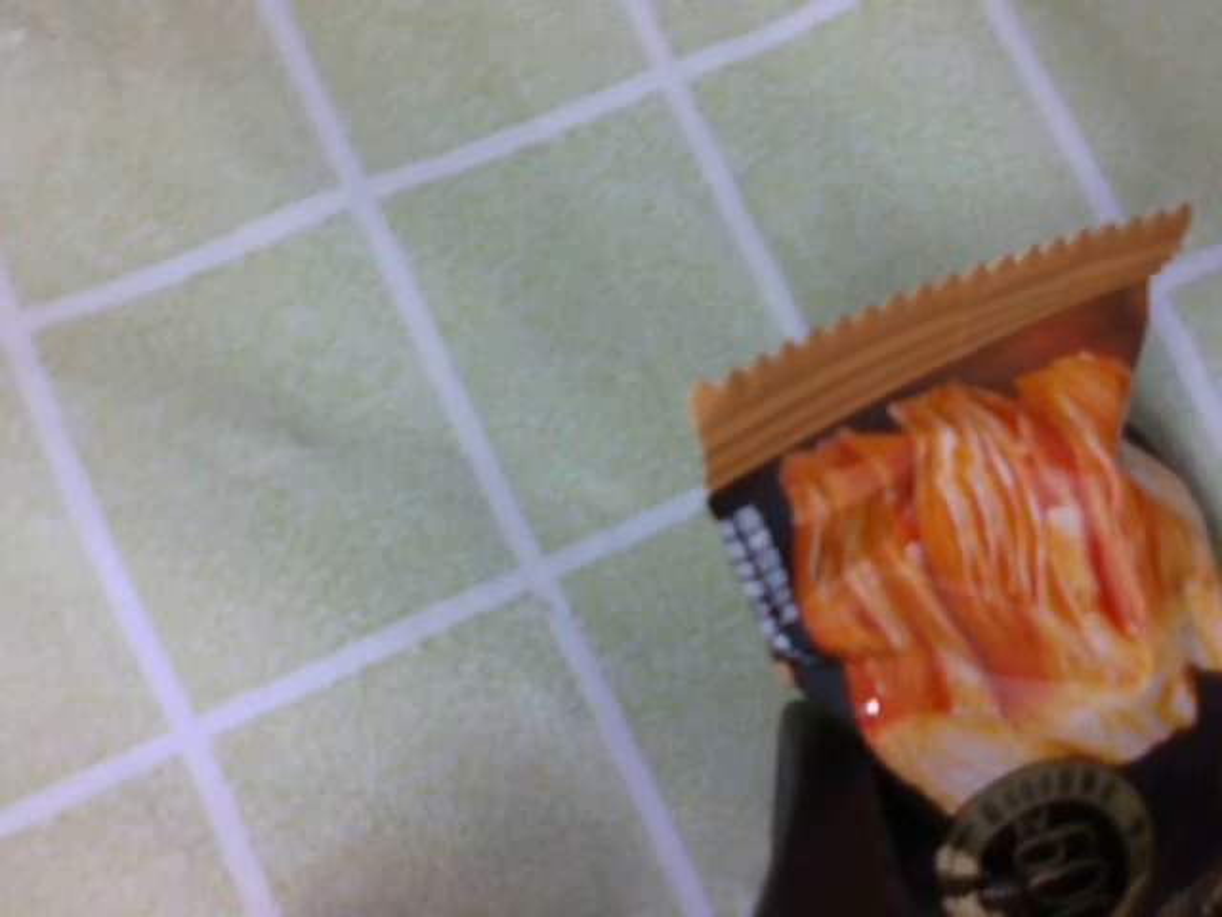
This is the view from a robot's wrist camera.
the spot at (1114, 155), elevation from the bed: 0.0 centimetres
